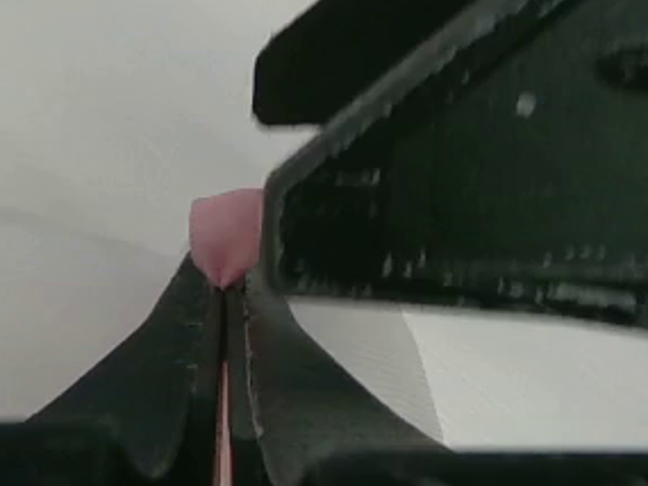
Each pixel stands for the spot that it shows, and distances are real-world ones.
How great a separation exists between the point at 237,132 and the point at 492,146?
14.69 inches

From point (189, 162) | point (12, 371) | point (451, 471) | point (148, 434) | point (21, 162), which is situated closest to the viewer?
point (451, 471)

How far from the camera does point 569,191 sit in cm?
8.2

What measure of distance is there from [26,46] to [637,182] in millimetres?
396

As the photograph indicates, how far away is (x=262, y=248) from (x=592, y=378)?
401mm

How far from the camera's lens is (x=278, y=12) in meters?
0.492

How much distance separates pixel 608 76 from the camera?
3.09 inches

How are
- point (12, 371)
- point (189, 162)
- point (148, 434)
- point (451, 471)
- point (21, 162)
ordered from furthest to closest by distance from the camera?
point (189, 162), point (21, 162), point (12, 371), point (148, 434), point (451, 471)

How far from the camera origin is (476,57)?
0.258ft

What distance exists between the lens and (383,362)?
419mm

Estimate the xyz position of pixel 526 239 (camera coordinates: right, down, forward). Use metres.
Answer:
(0.018, 0.000, 0.083)

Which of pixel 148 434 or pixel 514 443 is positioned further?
pixel 148 434

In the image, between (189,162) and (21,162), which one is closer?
(21,162)

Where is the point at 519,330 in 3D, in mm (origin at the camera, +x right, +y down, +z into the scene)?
(94, 42, 456)

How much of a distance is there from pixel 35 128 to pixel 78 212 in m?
0.049

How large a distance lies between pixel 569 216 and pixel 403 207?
0.015 m

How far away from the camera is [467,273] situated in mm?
84

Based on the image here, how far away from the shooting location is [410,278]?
0.278 ft

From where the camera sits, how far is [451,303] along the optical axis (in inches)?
3.37

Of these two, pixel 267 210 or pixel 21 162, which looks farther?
pixel 21 162

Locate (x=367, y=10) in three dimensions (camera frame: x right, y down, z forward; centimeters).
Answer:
(0.7, -3.8, 14.2)

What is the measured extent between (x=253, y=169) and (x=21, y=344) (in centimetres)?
14.3

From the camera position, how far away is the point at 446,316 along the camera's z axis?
443 mm
